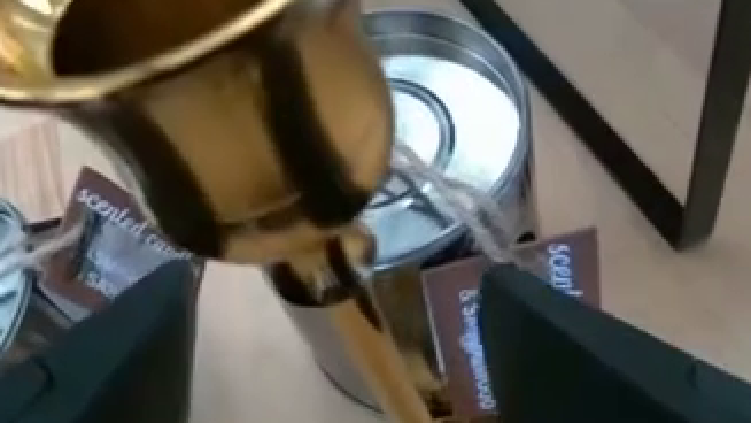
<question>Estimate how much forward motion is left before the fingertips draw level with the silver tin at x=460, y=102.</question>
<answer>approx. 0.069 m</answer>
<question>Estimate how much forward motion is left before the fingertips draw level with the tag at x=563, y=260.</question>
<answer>approx. 0.038 m</answer>
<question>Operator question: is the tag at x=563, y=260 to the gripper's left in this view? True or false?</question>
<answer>false</answer>
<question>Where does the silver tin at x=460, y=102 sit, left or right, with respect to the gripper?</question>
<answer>right</answer>
